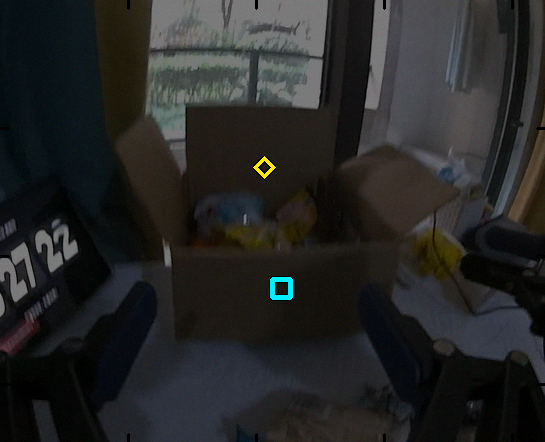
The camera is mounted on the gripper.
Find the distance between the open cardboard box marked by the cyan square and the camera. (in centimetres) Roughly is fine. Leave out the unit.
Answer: 30
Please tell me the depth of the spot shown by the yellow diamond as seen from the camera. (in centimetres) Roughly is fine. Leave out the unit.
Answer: 50
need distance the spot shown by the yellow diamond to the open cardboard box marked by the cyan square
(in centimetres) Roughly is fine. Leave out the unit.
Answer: 26
